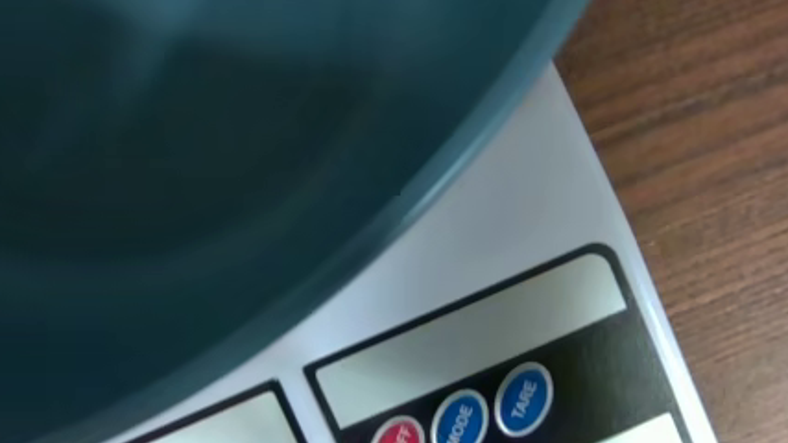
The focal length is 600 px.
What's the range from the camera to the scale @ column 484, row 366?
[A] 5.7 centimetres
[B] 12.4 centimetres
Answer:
B
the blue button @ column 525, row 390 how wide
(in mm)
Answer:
11 millimetres.
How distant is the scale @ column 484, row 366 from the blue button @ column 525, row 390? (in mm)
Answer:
10 millimetres.
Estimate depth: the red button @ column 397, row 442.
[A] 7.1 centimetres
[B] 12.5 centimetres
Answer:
B
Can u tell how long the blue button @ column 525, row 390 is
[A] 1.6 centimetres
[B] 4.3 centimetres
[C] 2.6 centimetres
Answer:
A
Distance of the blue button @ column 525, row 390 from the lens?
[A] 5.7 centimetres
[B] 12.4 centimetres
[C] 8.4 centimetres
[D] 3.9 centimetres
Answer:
B
